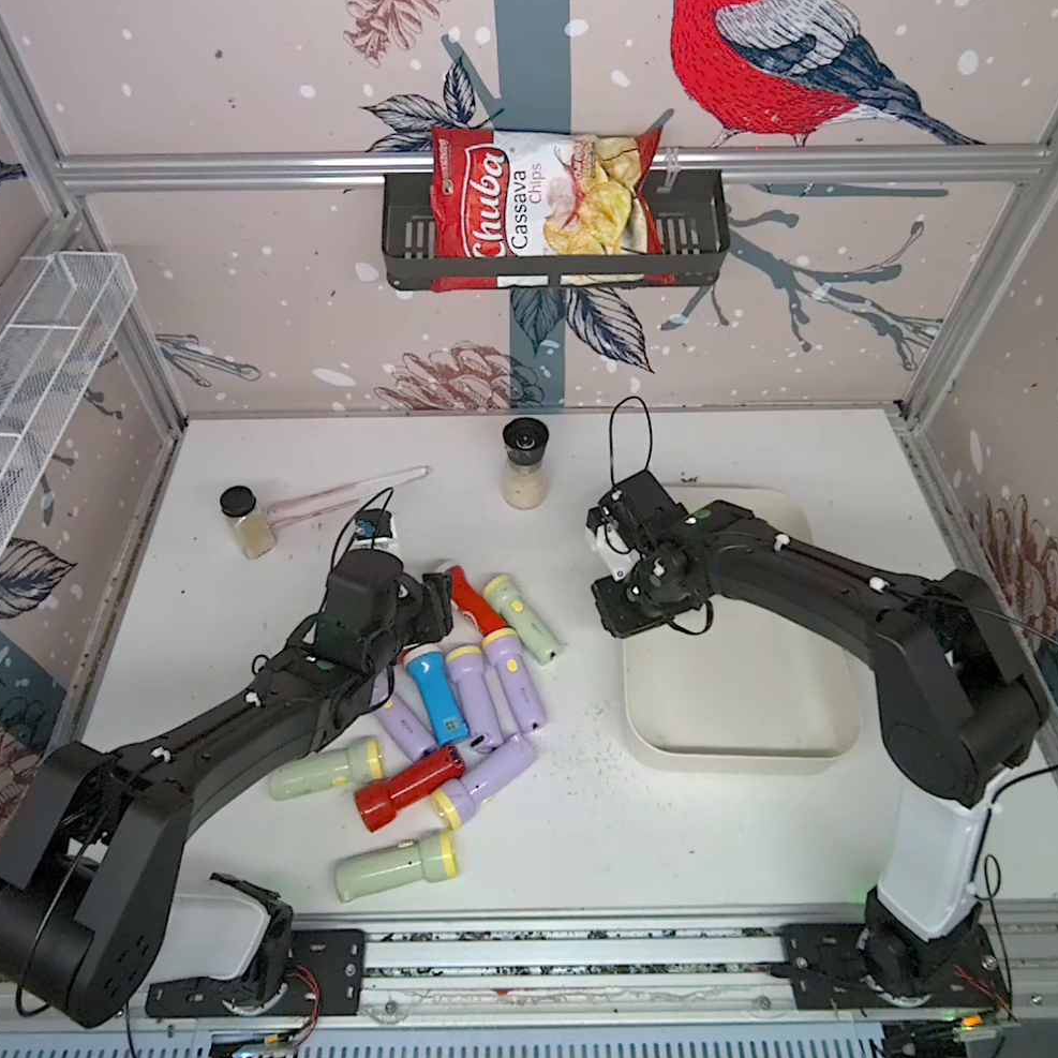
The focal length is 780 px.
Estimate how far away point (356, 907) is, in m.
0.79
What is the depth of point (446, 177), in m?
0.89
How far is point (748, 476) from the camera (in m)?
1.16
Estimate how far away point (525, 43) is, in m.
0.88
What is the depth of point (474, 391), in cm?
126.0
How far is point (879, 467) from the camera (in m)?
1.18
